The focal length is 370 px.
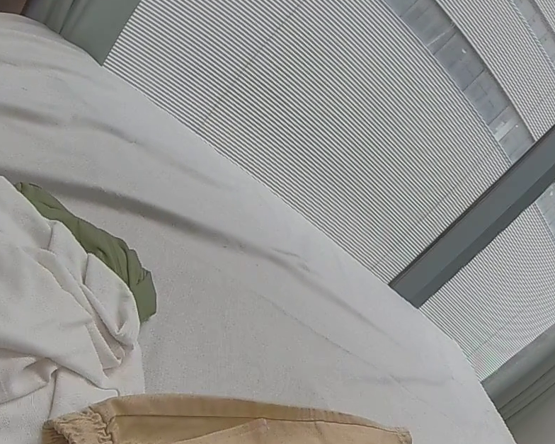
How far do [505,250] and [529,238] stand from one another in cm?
12.5

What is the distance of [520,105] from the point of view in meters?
1.247

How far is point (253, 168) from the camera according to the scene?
122.8 cm

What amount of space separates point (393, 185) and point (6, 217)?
1.242m

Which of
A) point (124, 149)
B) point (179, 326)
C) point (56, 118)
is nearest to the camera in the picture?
point (179, 326)

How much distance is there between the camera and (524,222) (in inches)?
51.03

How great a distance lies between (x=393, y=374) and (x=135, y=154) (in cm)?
58.0

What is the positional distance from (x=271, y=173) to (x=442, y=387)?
838 mm

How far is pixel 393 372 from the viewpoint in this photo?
0.603 m

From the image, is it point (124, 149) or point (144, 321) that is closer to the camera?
point (144, 321)

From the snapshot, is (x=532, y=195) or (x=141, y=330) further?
(x=532, y=195)

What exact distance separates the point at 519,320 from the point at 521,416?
23.04 inches

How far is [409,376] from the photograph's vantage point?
64.8 centimetres

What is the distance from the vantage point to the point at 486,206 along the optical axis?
132.8 centimetres

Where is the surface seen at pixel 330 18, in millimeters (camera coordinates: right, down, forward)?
(149, -631, 1105)

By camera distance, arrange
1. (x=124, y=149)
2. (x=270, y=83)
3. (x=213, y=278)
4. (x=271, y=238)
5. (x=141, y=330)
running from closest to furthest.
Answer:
(x=141, y=330), (x=213, y=278), (x=124, y=149), (x=271, y=238), (x=270, y=83)

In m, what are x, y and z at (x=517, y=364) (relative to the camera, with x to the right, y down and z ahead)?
(1.153, 0.609, 1.431)

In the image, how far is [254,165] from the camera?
1227mm

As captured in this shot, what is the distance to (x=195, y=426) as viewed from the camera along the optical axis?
220 millimetres

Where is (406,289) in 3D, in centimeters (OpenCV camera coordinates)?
(52.0, 25.3, 140.6)

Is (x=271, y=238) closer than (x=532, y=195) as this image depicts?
Yes

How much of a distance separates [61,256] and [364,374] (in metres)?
0.446

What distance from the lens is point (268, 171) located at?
1.241 metres
